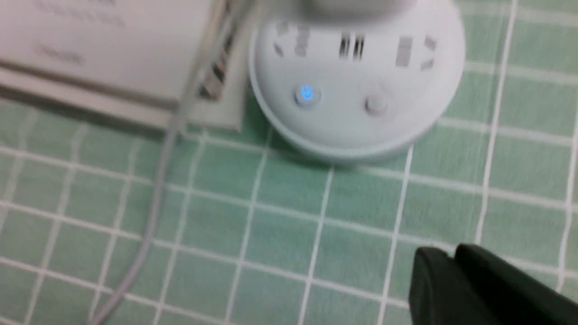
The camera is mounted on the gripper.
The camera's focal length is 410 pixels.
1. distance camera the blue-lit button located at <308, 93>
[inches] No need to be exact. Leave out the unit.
10
